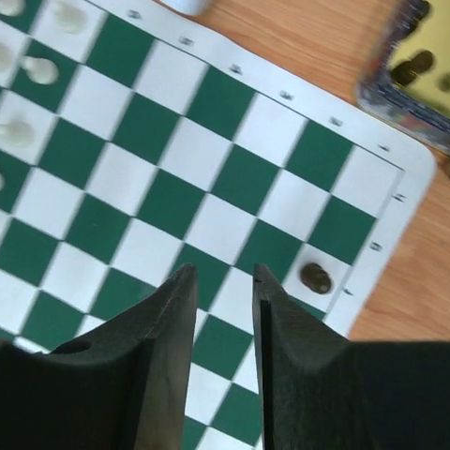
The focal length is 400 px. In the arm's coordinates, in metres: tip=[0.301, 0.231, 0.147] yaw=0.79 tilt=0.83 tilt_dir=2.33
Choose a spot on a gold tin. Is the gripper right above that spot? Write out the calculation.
Gold tin: at (446, 131)
Going straight down, the gripper lands at: (226, 244)
Offset right in the image ≈ 0.128 m
Offset up in the image ≈ 0.069 m
Image right, in the arm's axes = (cos(yaw), sin(yaw)) = (cos(0.79), sin(0.79)) = (0.704, 0.710)
Image up, in the arm's axes = (-sin(yaw), cos(yaw)) = (-0.710, 0.704)
Move = offset right · image right + offset up · image up = 0.128 · (0.704, 0.710) + 0.069 · (-0.710, 0.704) = (0.041, 0.139) m
New position = tip + move = (0.301, 0.231) + (0.041, 0.139) = (0.342, 0.370) m
Distance to move = √(0.041² + 0.139²) = 0.145 m
Lined up (within 0.02 m)? 0.145 ≥ 0.02, so no
